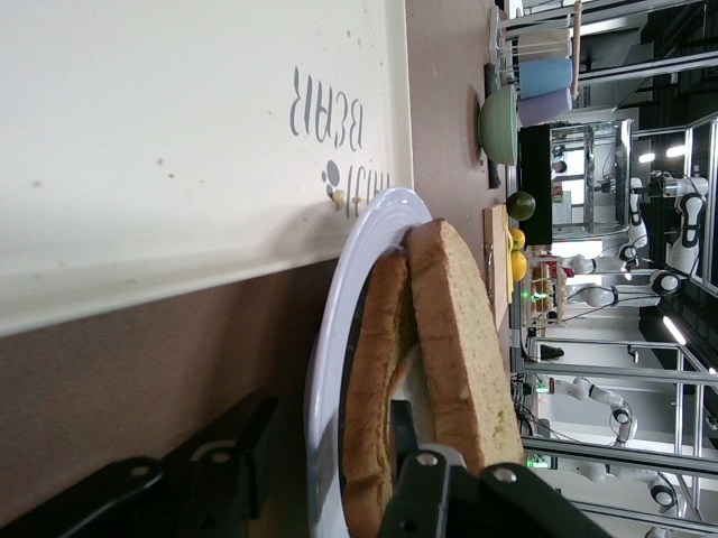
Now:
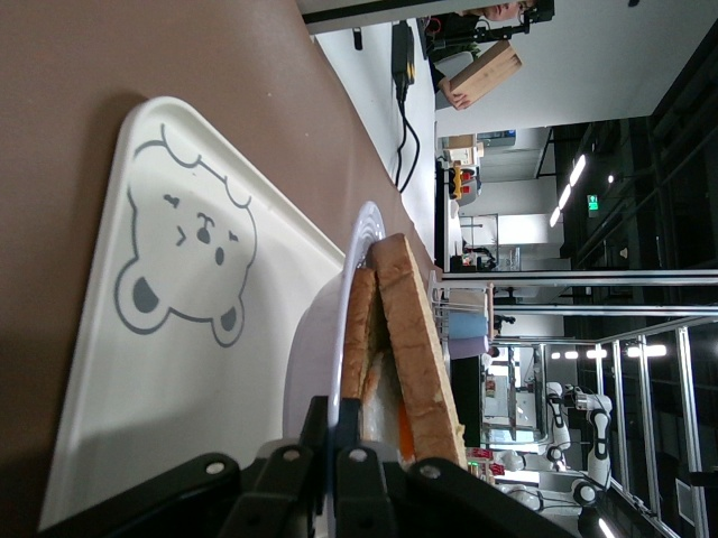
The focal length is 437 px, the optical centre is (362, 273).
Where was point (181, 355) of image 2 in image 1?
out of view
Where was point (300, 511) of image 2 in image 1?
on the gripper
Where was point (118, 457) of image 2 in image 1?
out of view
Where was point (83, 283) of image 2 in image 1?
out of view
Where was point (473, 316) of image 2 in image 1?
[553, 61]
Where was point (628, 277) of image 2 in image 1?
out of view
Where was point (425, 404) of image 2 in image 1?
moved
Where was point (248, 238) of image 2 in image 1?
out of view
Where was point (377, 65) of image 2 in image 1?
out of view
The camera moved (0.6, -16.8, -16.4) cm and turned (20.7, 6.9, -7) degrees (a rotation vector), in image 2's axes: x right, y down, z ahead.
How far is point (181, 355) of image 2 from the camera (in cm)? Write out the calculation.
Same point in image 1: out of view, so can't triangulate
Estimated depth ≈ 22.1 cm
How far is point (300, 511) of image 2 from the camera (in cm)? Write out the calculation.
Same point in image 1: it moves with the camera, so can't triangulate
Estimated depth ≈ 10.0 cm
